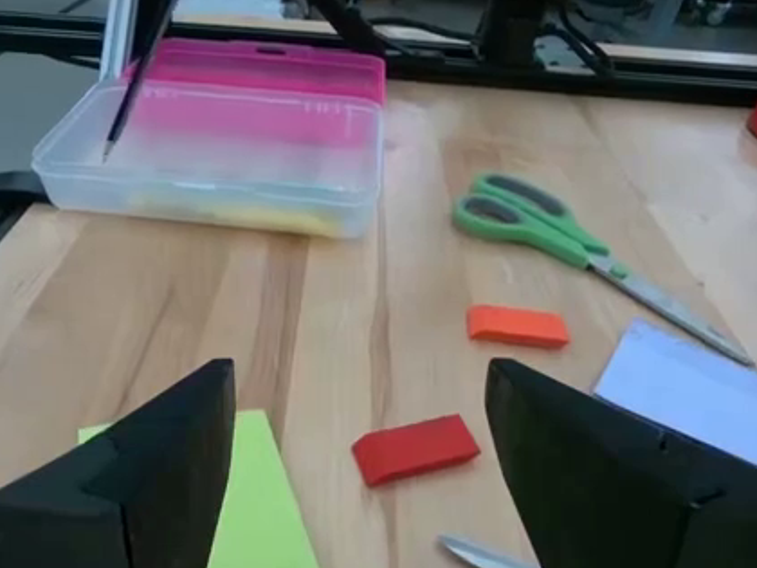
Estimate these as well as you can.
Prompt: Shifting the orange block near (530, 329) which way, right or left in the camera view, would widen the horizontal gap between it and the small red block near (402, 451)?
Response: Right

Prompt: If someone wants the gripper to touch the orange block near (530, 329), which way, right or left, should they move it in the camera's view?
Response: Right

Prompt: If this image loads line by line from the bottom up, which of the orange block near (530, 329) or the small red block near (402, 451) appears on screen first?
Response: The small red block

